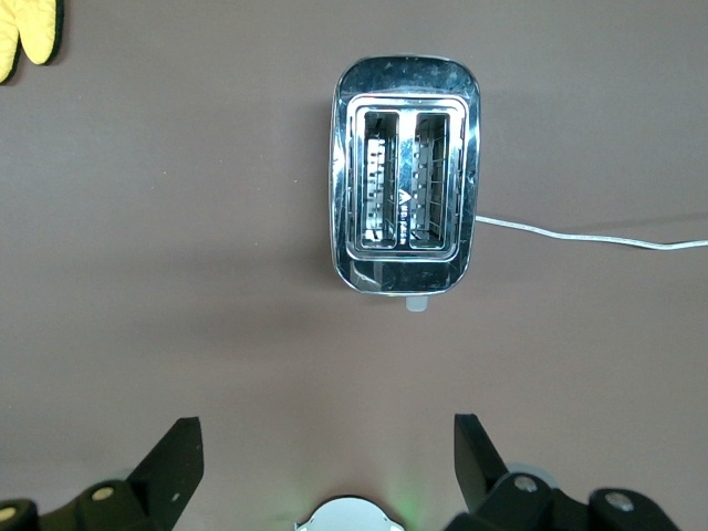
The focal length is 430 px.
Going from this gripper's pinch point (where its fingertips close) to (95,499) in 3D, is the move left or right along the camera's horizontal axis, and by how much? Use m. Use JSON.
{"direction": "left", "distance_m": 0.052}

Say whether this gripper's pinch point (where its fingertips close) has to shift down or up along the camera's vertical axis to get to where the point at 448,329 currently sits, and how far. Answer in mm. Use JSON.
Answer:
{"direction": "down", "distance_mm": 35}

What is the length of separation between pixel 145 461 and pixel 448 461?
0.67m

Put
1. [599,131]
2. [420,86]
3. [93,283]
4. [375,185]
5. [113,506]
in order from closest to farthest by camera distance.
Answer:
[113,506]
[420,86]
[375,185]
[599,131]
[93,283]

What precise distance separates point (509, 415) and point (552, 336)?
5.70 inches

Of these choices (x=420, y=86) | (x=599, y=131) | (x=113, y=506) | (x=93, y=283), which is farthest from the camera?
(x=93, y=283)

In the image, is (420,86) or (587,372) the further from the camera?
(587,372)

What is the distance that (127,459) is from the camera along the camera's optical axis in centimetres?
70.4

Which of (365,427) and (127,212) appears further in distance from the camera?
(365,427)

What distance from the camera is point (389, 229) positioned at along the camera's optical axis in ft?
1.60

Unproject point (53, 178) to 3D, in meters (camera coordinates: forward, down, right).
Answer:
(0.614, -0.128, -0.438)

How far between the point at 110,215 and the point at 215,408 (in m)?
0.34

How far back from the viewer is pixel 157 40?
0.58 meters

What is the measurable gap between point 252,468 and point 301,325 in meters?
0.26

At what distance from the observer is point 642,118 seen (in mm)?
597

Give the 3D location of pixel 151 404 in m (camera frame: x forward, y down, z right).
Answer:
(0.686, 0.221, -0.332)

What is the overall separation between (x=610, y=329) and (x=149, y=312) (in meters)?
0.71

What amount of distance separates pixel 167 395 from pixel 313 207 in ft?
1.26

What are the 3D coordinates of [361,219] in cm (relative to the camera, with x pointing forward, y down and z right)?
(45.2, -5.0, 0.5)

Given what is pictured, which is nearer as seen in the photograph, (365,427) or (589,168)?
(589,168)

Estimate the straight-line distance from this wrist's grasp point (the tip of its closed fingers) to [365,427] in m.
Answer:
0.56

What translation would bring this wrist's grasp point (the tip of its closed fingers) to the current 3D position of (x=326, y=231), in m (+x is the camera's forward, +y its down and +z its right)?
(0.468, -0.112, -0.033)

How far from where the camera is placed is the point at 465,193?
1.468 ft

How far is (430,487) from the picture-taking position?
0.71 meters

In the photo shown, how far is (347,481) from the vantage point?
70.9cm

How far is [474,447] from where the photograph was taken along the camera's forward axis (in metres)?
0.12

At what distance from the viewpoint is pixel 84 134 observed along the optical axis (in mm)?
603
